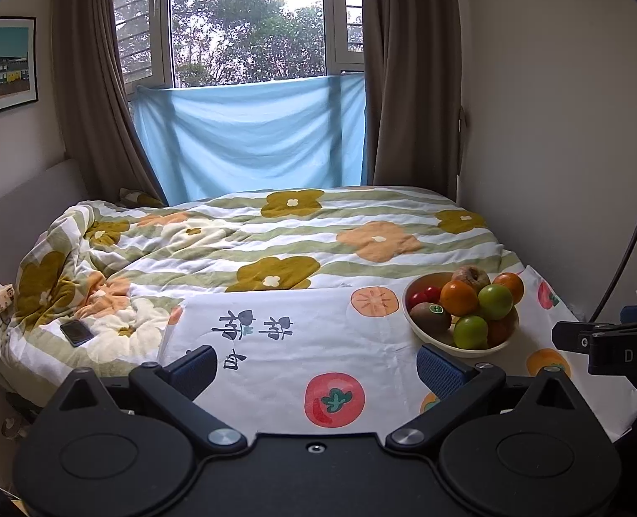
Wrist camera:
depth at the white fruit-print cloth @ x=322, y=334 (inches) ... 18
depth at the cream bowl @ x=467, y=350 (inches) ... 15
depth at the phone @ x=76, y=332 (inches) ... 27
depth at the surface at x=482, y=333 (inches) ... 15
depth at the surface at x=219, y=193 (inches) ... 68
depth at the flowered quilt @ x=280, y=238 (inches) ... 44
